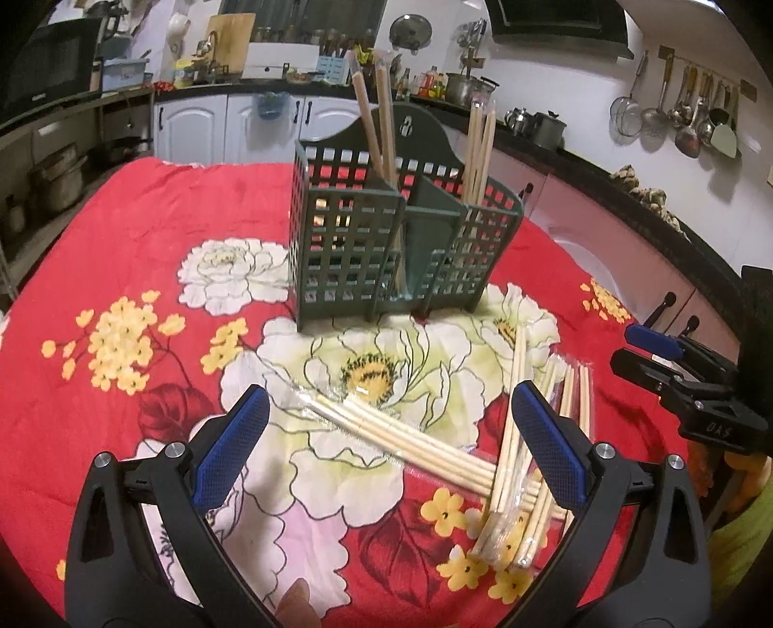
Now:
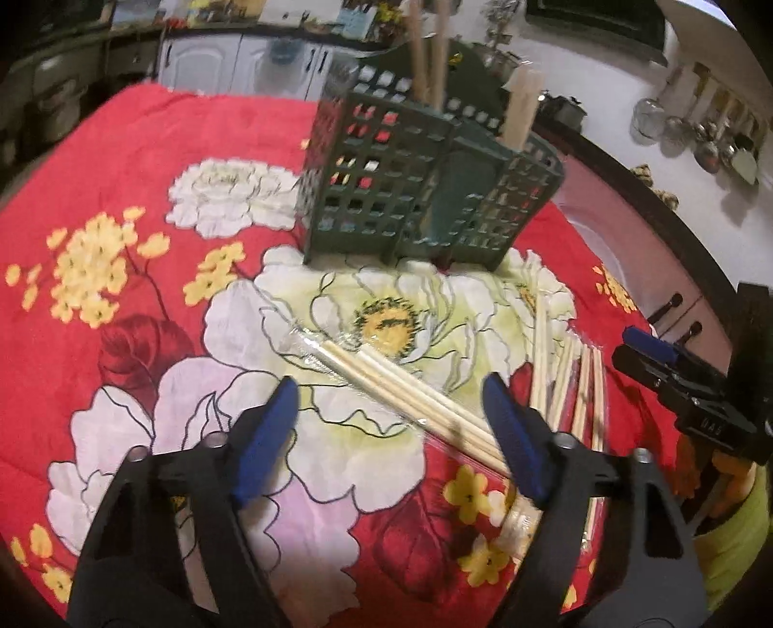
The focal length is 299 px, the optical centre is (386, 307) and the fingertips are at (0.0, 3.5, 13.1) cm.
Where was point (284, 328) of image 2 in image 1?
[284, 387]
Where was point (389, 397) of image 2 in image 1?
[371, 437]
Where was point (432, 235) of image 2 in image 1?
[407, 289]
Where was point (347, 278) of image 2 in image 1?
[332, 341]
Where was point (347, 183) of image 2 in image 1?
[322, 261]
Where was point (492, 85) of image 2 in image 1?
[445, 139]
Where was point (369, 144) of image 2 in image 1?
[333, 228]
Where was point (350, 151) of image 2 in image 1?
[319, 235]
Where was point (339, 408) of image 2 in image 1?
[330, 447]
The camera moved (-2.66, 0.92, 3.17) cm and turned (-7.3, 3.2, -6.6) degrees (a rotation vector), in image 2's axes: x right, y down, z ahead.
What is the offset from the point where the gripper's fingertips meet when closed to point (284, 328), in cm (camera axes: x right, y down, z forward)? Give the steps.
In image 1: (284, 387)
Lens distortion: too large to triangulate
Depth ~ 14.0 cm
Right of the camera ~ -5.0 cm
Down from the camera ~ 1.0 cm
From the fingertips = (right, down, depth) - fingertips = (-5.0, 1.0, 14.0) - (0.0, 3.5, 13.1) = (-5.0, -2.5, 0.9) cm
Between the fingers? no
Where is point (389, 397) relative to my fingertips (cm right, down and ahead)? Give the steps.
In image 1: (371, 437)
Lens distortion: small
Corrected for the turn = (371, 437) rotated by (7.3, -3.2, 6.6) degrees = (343, 391)
Parallax in x = 343 - 389 = -46 px
Pixels from centre = 343 - 386 = -43 px
Depth = (focal length * move right - pixels from centre * move ahead) / parallax = (299 * (-2.66) - (-43) * 3.17) / (-46) = (-795.34 - (-136.31)) / (-46) = -659.03 / (-46) = 14.3 cm
Right of the camera ~ 0.2 cm
Down from the camera ~ 4.5 cm
From the fingertips = (right, down, depth) - fingertips = (0.2, 4.5, 14.3) - (0.0, 3.5, 13.1) = (0.2, 1.0, 1.2) cm
Between the fingers? maybe
